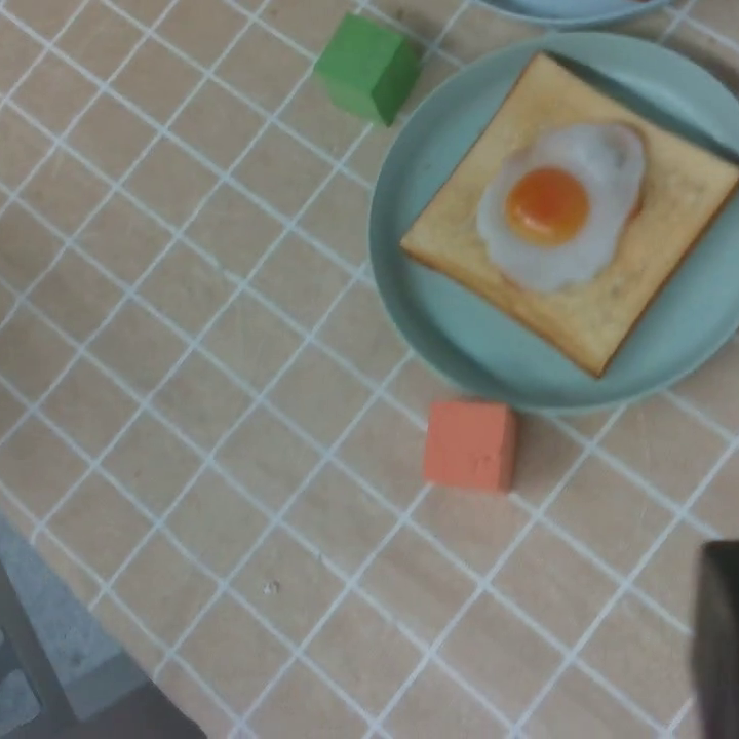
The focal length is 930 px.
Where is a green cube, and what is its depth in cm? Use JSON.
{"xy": [365, 68], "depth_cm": 45.4}
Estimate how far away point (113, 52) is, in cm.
53.0
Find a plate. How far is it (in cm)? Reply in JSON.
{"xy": [489, 355], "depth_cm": 44.0}
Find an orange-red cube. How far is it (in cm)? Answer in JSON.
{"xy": [471, 427], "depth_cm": 40.1}
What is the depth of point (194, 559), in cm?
45.0
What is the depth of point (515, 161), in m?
0.438
